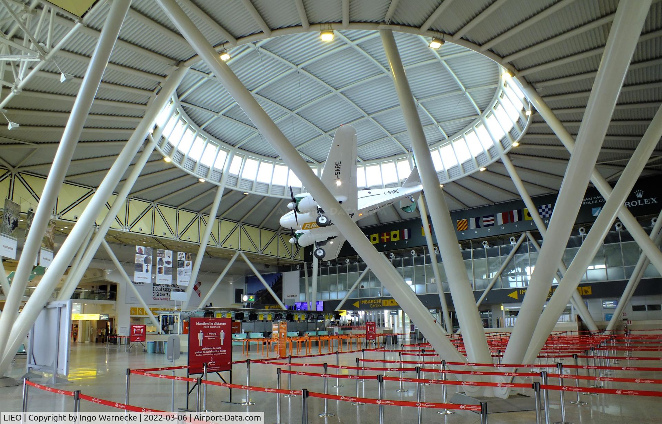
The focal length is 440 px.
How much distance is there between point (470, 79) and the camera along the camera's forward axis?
86.7 feet

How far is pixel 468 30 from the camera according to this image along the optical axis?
14.5m

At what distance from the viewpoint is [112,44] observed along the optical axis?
1123 centimetres

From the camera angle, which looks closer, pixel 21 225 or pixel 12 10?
pixel 12 10

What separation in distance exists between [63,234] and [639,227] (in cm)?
3989

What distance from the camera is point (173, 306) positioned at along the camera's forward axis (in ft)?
152

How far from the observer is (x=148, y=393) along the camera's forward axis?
11.4 meters

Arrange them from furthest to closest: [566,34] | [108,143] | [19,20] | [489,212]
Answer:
1. [489,212]
2. [108,143]
3. [566,34]
4. [19,20]

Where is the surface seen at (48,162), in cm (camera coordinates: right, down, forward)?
(-1766, -310, 2716)

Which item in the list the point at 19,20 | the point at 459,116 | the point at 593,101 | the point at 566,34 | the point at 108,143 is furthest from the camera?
the point at 459,116

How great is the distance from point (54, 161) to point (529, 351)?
13295 millimetres

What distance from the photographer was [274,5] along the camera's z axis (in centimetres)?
1331

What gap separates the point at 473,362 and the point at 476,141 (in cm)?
2547

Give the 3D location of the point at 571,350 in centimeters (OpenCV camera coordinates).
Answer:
(823, 474, 1488)

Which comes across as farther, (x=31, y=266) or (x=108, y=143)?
(x=108, y=143)

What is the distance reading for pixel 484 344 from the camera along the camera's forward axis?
10.6 metres

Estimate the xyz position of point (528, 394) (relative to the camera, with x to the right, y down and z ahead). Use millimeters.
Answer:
(4512, 4161, 9945)

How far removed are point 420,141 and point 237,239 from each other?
34661 mm

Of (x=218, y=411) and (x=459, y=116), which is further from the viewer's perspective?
(x=459, y=116)

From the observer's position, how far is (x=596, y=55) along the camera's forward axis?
17.2 m

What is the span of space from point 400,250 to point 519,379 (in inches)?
1419

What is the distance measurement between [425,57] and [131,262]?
1380 inches

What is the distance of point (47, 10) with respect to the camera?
13867 millimetres
